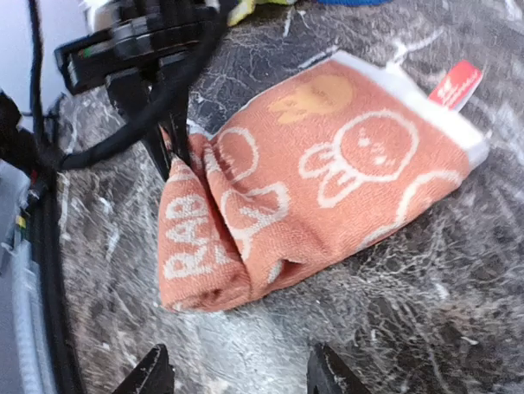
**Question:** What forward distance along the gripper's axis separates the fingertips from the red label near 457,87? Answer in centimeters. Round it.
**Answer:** 11

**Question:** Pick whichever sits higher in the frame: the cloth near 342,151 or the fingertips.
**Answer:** the cloth near 342,151

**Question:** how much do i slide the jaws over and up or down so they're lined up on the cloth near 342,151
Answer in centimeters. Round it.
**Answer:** 5 right and 5 up

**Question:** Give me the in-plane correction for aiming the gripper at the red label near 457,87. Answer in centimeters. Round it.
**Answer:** 14 right and 10 up

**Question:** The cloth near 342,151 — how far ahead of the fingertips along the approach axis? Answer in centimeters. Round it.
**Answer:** 9

